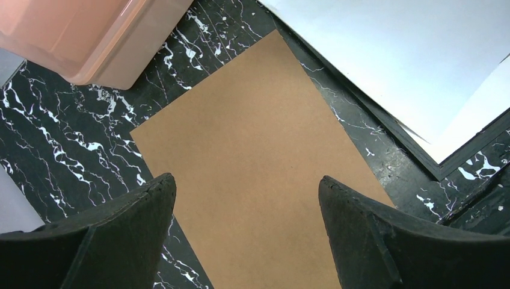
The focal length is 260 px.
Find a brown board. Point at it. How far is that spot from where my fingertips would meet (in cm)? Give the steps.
Where the fingertips would meet: pixel (246, 178), depth ≈ 14.9 cm
Brown board: pixel (248, 139), depth ≈ 41.2 cm
Ahead = object depth − fingertip depth = 41.2 − 14.9 = 26.3 cm
Right of the fingertips ≈ 0.0 cm
Down from the fingertips ≈ -2.9 cm
Distance = √(ahead² + right² + down²) = √(26.3² + 0.0² + (-2.9)²) = 26.5 cm
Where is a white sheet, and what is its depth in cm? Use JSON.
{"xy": [417, 50], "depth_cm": 36.8}
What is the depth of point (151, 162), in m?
0.44
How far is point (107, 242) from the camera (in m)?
0.08
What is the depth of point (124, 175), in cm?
45.5
